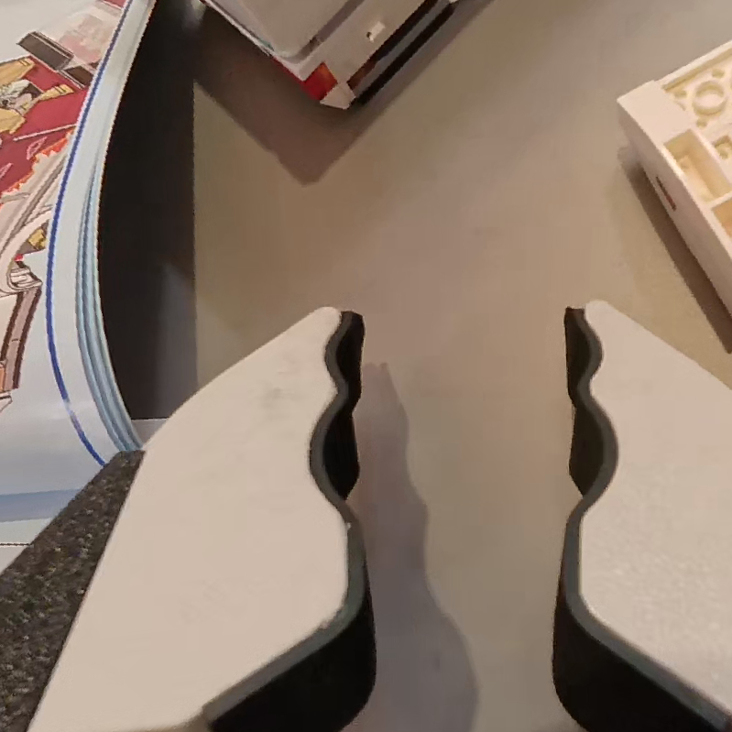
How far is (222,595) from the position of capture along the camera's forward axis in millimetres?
76

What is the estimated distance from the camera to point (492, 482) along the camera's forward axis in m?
0.14

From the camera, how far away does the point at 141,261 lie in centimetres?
19.5

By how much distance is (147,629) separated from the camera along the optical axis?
7.4cm

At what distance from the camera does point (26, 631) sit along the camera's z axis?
75mm

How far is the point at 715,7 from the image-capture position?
0.15m

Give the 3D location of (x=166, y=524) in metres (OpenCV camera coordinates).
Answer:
(-0.021, 0.018, 0.086)

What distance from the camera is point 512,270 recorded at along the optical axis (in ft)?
0.51

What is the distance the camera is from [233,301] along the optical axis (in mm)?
181

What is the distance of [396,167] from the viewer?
0.17 m
